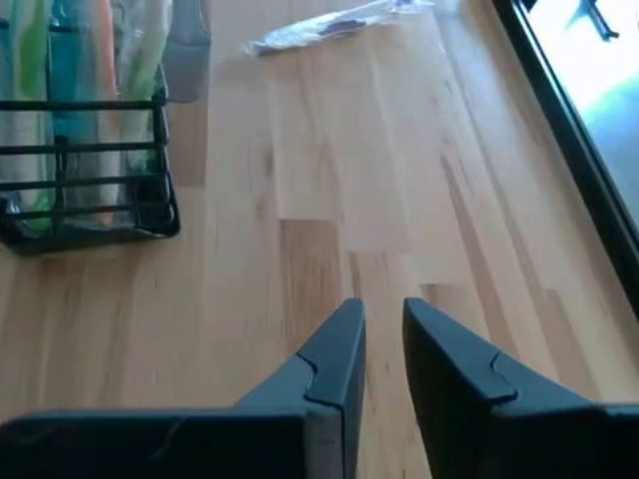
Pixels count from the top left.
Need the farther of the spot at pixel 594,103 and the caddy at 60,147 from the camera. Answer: The spot at pixel 594,103
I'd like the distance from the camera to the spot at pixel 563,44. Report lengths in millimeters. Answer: Around 2444 mm
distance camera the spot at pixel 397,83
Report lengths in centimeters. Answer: Around 37.0 cm
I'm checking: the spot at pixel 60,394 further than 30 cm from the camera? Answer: No
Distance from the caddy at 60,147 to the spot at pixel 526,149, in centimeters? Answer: Around 35.1 cm
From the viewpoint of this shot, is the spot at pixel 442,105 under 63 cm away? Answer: Yes
